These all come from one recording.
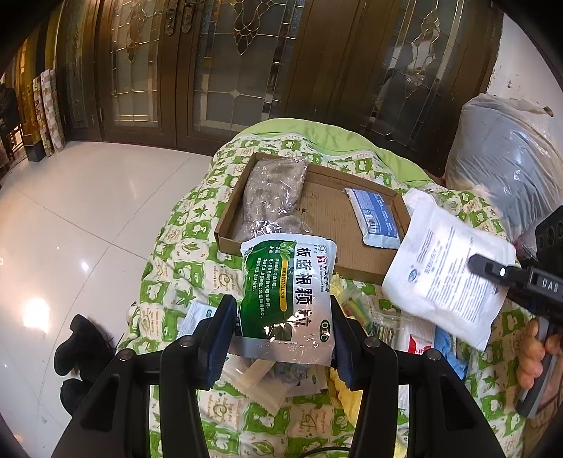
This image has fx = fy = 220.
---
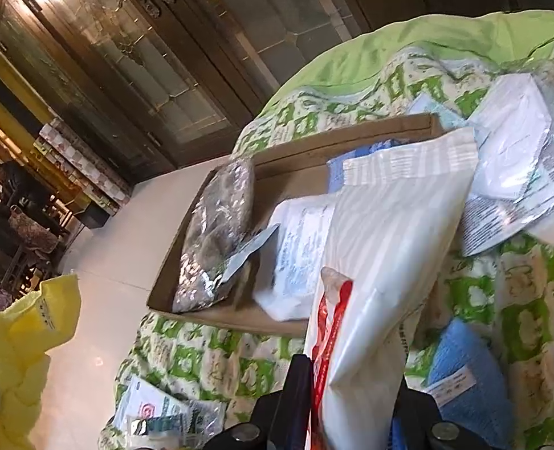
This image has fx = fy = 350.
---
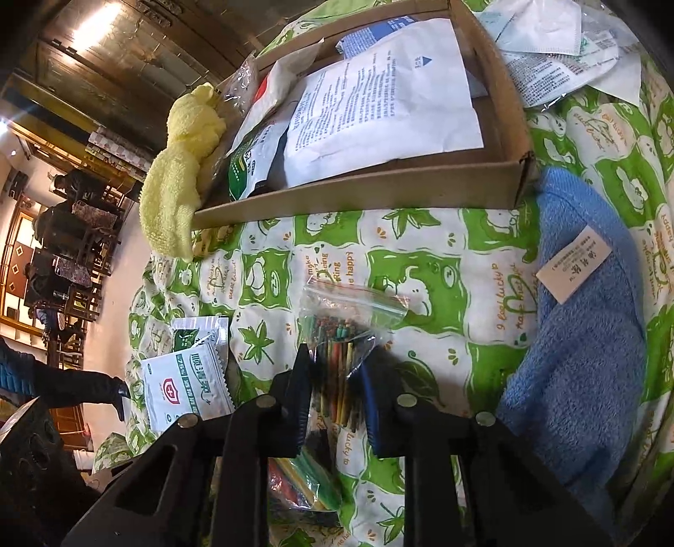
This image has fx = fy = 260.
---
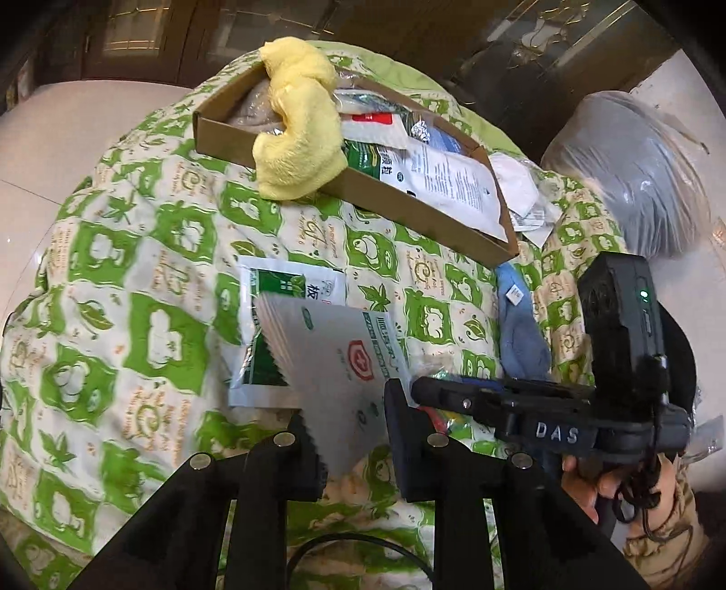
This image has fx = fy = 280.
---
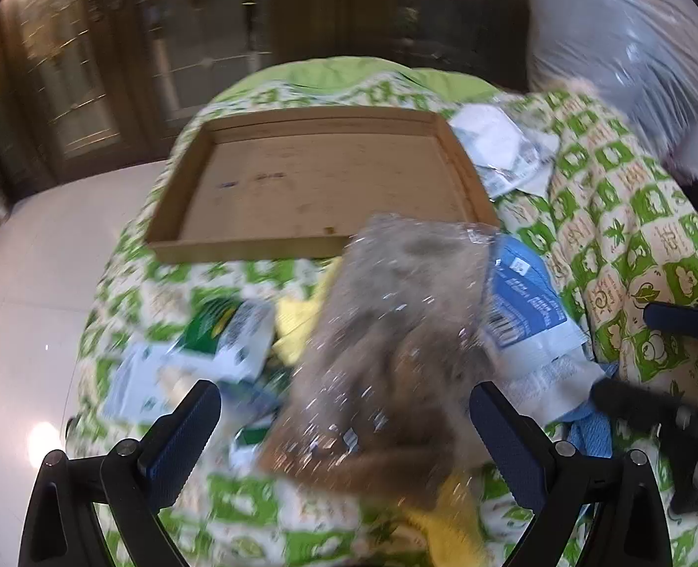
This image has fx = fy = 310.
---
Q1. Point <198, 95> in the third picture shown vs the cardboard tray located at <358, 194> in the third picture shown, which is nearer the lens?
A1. The closer one is the cardboard tray located at <358, 194> in the third picture shown.

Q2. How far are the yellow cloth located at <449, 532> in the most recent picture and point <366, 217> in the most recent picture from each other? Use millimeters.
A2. The distance is about 257 mm.

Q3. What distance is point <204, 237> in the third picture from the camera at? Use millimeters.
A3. 200 mm or so.

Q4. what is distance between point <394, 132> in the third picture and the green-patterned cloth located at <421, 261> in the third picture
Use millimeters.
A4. ~56 mm

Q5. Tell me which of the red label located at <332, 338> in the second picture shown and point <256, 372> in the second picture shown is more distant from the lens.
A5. It's point <256, 372> in the second picture shown.

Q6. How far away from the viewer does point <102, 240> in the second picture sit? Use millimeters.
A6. 2417 mm from the camera.

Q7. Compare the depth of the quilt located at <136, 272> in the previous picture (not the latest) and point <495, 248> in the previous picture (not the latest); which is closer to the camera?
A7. The quilt located at <136, 272> in the previous picture (not the latest) is nearer the lens.

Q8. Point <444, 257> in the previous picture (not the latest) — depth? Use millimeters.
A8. Roughly 238 mm.

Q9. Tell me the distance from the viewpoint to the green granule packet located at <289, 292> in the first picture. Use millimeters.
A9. Roughly 107 mm from the viewpoint.

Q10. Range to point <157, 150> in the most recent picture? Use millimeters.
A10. Point <157, 150> in the most recent picture sits about 1109 mm away.

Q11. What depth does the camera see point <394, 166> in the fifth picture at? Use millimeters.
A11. The depth is 321 mm.

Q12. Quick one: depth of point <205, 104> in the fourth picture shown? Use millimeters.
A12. Approximately 134 mm.

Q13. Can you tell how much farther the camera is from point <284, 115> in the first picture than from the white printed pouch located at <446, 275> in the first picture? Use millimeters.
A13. Point <284, 115> in the first picture is farther by 839 mm.

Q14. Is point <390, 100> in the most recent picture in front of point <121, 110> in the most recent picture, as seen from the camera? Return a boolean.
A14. true

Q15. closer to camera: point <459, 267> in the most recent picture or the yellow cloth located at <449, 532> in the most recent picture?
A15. The yellow cloth located at <449, 532> in the most recent picture is the nearer one.

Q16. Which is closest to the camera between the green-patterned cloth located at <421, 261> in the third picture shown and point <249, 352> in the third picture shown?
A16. the green-patterned cloth located at <421, 261> in the third picture shown

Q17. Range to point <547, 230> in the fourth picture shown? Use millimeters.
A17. Maybe 317 mm.

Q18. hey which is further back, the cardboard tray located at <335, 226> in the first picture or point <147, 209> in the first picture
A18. Point <147, 209> in the first picture is further away.

